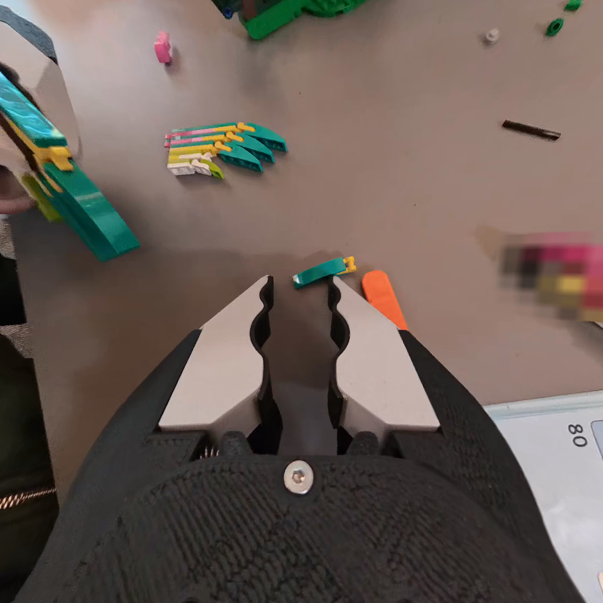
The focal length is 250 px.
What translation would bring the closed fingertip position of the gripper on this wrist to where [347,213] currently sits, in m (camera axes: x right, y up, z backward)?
(0.030, 0.043, -0.010)

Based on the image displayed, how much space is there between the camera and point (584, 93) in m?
0.159

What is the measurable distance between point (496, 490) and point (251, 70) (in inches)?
10.73

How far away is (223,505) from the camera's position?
0.046 m

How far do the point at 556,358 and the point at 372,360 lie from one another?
0.404 ft

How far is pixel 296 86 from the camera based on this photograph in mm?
188

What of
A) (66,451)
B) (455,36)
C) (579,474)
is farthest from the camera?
(455,36)

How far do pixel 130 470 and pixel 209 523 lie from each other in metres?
0.024

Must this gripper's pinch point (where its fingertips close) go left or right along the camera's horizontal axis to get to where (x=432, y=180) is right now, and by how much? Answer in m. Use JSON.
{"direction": "right", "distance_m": 0.084}

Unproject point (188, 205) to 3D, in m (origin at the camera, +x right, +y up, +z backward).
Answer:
(-0.080, 0.068, -0.180)

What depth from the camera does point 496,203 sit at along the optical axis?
153 millimetres

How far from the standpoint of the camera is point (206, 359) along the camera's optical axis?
82mm

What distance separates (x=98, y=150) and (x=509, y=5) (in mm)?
320

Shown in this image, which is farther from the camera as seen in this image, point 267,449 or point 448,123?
point 448,123

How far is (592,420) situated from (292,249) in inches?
7.01

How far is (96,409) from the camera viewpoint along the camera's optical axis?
0.518 ft

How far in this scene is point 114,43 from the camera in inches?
8.68

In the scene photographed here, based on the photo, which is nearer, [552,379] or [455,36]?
[552,379]

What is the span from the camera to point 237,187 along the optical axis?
0.177 m

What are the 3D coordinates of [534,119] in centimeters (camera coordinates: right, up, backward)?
(14.7, 11.5, -16.0)

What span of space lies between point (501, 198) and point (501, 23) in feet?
0.441

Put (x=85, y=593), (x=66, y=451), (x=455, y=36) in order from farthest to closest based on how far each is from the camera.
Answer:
1. (x=455, y=36)
2. (x=66, y=451)
3. (x=85, y=593)

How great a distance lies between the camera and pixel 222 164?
0.183 metres

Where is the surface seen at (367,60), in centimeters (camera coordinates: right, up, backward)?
(4.8, 17.5, -18.4)

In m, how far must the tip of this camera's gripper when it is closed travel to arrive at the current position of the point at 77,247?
0.168

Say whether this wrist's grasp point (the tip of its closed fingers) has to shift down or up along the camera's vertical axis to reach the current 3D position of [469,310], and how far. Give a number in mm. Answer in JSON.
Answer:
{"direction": "down", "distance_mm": 19}

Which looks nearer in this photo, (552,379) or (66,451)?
(552,379)
